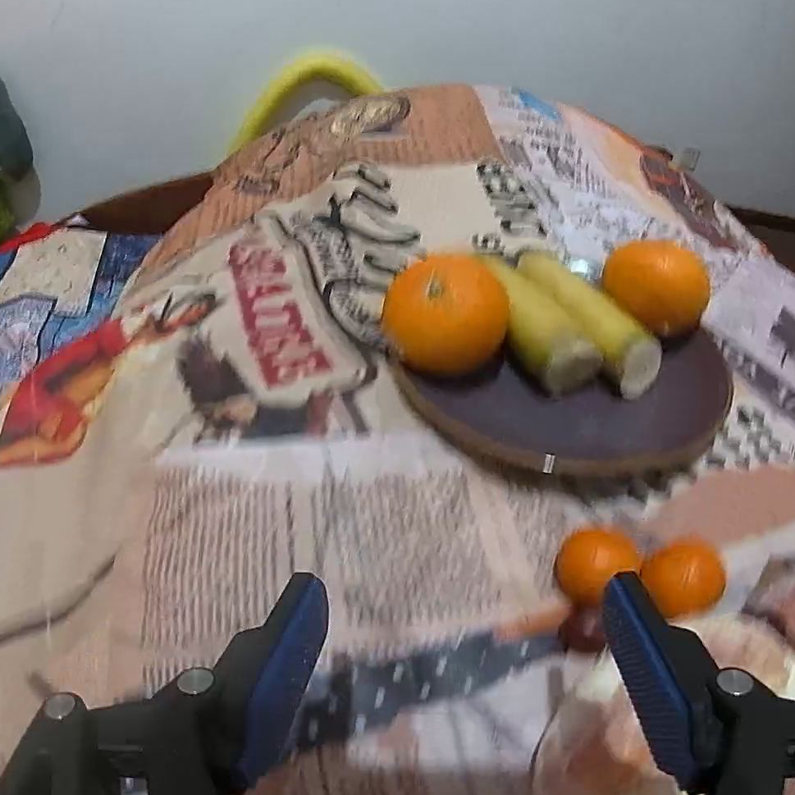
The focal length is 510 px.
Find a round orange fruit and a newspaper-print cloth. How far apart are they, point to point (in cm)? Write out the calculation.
Round orange fruit: at (596, 554), depth ~ 18.9 cm
Newspaper-print cloth: at (139, 536), depth ~ 18.5 cm
Gap in the image plane ~ 19.3 cm
Depth gap = 18.9 - 18.5 = 0.4 cm
Distance = sqrt(gap in the image plane**2 + depth gap**2) = sqrt(19.3**2 + 0.4**2) = 19.3 cm
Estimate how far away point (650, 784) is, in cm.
13.3
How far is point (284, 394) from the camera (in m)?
0.235
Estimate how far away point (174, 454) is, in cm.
20.6
